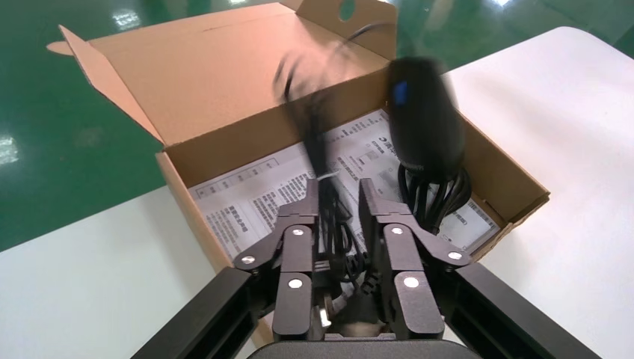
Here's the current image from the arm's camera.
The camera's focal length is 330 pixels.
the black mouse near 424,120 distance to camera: 23.1 centimetres
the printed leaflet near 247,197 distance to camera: 27.3 centimetres
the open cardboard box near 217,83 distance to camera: 28.1 centimetres
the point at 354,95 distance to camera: 31.2 centimetres
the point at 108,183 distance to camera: 112.9 centimetres
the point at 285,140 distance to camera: 30.3 centimetres
